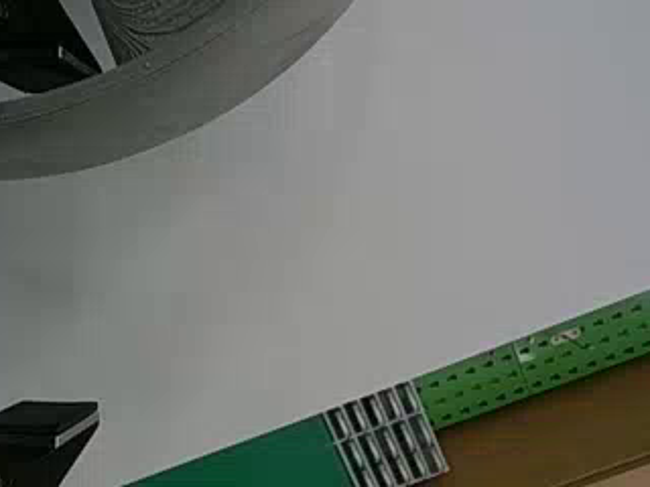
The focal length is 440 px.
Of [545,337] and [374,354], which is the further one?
[545,337]

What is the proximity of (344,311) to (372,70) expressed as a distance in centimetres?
12.5

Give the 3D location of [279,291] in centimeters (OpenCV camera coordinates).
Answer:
(-2.5, 2.6, 23.5)

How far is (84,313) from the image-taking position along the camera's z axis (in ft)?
0.777

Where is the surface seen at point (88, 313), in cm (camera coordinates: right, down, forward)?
(-13.1, 3.9, 23.7)

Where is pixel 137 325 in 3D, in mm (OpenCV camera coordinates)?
(-104, 45, 238)

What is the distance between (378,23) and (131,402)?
0.243 metres

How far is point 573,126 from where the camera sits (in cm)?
22.3

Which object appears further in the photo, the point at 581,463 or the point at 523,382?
the point at 523,382

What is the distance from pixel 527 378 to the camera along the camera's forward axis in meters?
1.157

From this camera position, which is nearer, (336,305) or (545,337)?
(336,305)

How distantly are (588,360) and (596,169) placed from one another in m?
1.127

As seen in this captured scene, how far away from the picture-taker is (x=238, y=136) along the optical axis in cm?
22.4

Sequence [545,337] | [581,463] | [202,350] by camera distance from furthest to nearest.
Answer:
[545,337] > [581,463] > [202,350]

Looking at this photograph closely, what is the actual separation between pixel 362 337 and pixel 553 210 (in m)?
0.119

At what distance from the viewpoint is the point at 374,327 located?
237 millimetres

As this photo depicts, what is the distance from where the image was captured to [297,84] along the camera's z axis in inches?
8.68

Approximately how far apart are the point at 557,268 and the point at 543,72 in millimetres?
100

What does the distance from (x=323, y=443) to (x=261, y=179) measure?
81.5cm

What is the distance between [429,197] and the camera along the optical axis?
228 mm

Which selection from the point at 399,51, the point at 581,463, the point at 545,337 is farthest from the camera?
the point at 545,337

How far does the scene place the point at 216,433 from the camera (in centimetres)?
24.6

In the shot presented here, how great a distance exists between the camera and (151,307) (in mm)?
236
